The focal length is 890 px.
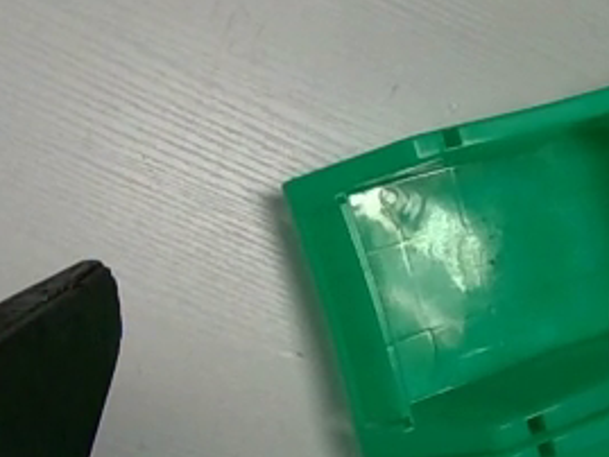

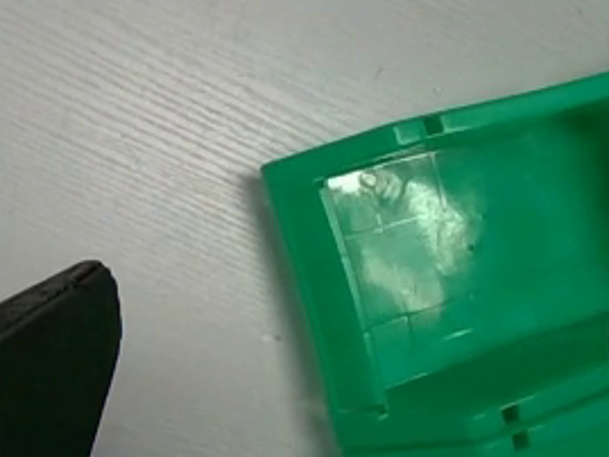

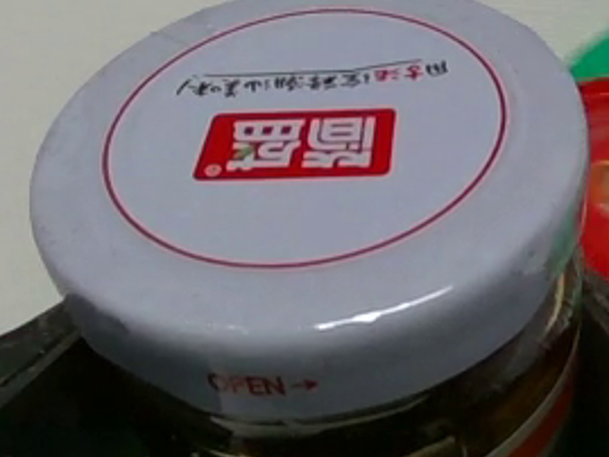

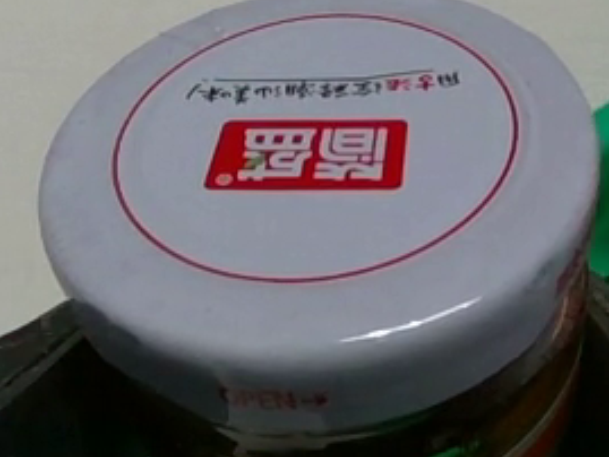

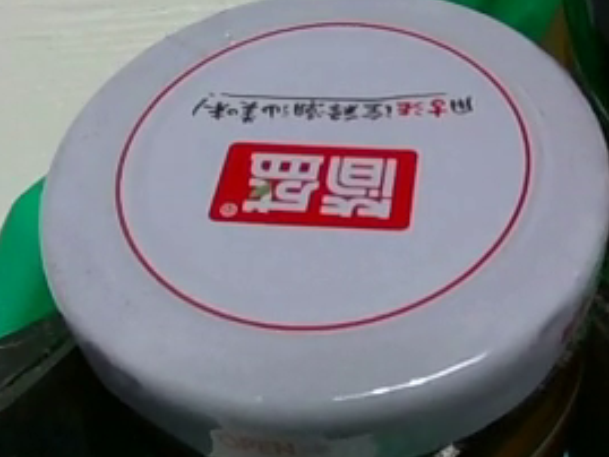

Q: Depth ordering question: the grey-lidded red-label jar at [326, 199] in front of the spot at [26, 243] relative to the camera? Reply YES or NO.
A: YES
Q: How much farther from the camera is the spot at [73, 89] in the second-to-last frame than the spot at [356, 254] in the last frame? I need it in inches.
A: 8 inches
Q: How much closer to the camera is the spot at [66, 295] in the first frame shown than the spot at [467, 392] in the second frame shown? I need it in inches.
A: 9 inches
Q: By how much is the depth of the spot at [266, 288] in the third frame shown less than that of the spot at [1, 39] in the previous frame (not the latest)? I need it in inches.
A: 9 inches
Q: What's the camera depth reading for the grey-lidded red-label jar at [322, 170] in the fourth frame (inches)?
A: around 4 inches
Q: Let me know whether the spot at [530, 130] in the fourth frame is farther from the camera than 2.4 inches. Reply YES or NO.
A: YES
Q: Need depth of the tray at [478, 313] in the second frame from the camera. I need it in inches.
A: around 16 inches
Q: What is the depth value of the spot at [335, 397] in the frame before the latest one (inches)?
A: around 3 inches
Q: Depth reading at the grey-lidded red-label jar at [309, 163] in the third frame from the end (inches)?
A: around 4 inches
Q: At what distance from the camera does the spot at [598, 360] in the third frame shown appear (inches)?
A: around 4 inches
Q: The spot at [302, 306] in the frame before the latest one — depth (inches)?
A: around 3 inches
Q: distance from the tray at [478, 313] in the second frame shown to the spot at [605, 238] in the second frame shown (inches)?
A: around 3 inches
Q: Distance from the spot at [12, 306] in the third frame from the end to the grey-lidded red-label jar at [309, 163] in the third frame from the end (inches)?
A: around 10 inches
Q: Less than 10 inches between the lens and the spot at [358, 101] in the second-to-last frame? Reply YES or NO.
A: YES
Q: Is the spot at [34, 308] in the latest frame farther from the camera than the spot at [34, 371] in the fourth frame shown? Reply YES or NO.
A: YES
